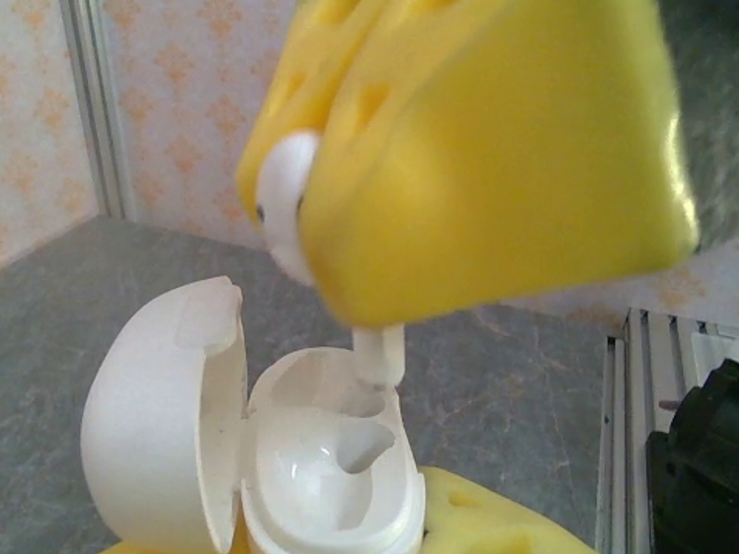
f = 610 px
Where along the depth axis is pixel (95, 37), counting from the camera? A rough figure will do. 0.77 m
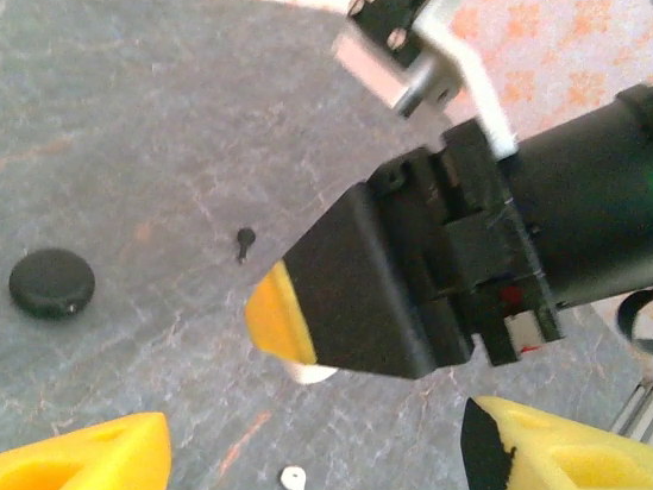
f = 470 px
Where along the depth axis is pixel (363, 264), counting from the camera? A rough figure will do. 0.14 m
